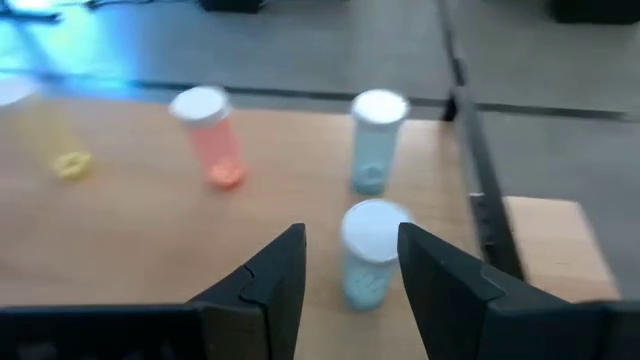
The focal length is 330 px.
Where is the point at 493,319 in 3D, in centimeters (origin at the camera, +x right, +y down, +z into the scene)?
(2.9, 2.5, 5.7)

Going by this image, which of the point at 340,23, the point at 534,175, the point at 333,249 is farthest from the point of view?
the point at 340,23

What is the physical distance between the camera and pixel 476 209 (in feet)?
0.652

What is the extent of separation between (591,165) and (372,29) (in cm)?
164.4

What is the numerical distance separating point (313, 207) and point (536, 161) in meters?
1.708

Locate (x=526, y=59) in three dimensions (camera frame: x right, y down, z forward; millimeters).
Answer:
(1331, -805, 2139)

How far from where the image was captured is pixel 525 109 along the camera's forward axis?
181.5 centimetres

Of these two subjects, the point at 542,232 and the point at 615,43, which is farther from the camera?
the point at 615,43

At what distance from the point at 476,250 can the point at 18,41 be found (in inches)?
126.86

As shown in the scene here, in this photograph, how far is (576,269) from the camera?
329mm

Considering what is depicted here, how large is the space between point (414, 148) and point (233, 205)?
0.425ft

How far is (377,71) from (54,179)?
2.033m

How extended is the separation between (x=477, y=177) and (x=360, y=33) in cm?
243.4

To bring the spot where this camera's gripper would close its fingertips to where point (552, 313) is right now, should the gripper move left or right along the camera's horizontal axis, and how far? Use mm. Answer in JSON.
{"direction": "right", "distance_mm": 20}

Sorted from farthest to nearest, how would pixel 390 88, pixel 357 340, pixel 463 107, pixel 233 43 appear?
pixel 233 43, pixel 390 88, pixel 463 107, pixel 357 340

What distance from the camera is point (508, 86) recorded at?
76.90 inches

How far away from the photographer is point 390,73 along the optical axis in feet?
6.693

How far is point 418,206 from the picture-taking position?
201 millimetres

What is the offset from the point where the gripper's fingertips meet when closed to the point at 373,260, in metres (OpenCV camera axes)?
(0.006, 0.010, 0.006)

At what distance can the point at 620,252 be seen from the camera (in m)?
1.251

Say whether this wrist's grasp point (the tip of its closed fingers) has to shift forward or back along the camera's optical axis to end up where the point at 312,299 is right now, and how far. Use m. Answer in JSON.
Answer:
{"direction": "forward", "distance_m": 0.056}

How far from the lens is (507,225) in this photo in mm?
152

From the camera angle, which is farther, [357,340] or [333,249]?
[333,249]

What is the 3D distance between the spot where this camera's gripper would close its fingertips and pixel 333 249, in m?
0.076

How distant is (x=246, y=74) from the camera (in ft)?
6.664

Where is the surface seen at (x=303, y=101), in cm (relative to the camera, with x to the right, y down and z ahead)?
(-13.2, -45.3, 186.2)

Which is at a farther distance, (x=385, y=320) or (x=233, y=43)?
(x=233, y=43)
